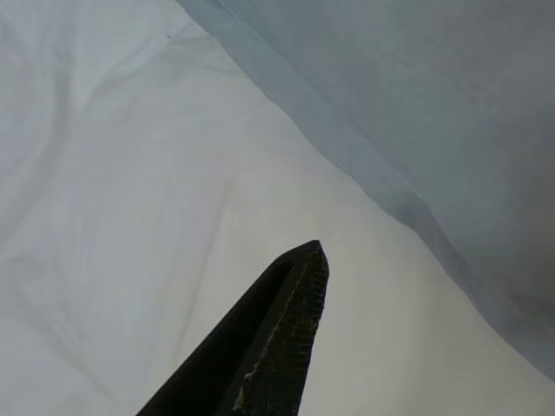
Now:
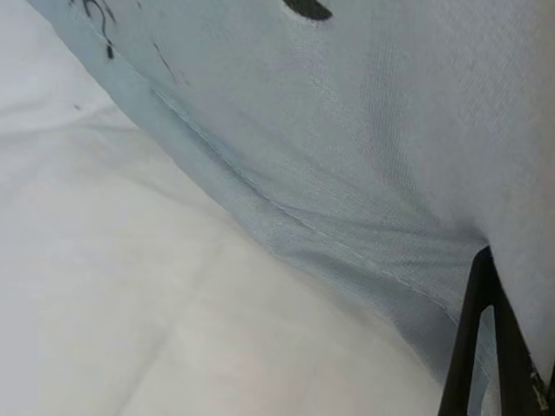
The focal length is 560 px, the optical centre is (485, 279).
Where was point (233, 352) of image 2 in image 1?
[287, 183]
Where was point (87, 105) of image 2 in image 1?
[173, 31]
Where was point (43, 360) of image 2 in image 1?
[167, 225]
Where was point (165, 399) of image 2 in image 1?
[245, 232]
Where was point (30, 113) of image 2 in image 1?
[140, 50]
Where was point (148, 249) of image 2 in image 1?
[222, 122]
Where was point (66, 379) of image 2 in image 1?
[181, 234]
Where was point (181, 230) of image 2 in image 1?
[242, 99]
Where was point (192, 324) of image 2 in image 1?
[257, 169]
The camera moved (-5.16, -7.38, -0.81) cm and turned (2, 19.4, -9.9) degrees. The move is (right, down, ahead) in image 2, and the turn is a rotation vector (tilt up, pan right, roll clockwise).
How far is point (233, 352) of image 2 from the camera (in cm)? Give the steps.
Match in image 1: (287, 183)
Lens distortion: small
Without the rotation = (287, 183) rotated by (-2, -19.4, 9.9) degrees = (61, 128)
Parallax in y = 128 - 352 = -224 px
Pixels from centre = 128 - 279 = -151 px
Depth = (focal length × move down - pixels from centre × move ahead) / parallax = (560 × (-7.38) - (-151) × (-0.81)) / (-224) = (-4132.8 - 122.31) / (-224) = -4255.11 / (-224) = 19.0 cm
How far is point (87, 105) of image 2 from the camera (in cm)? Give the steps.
Match in image 1: (173, 31)
Lens distortion: small
Without the rotation = (173, 31) rotated by (-2, -19.4, 9.9) degrees = (-68, -96)
Parallax in y = -96 - 105 = -201 px
Pixels from centre = -96 - 279 = -375 px
Depth = (focal length × move down - pixels from centre × move ahead) / parallax = (560 × (-7.38) - (-375) × (-0.81)) / (-201) = (-4132.8 - 303.75) / (-201) = -4436.55 / (-201) = 22.1 cm
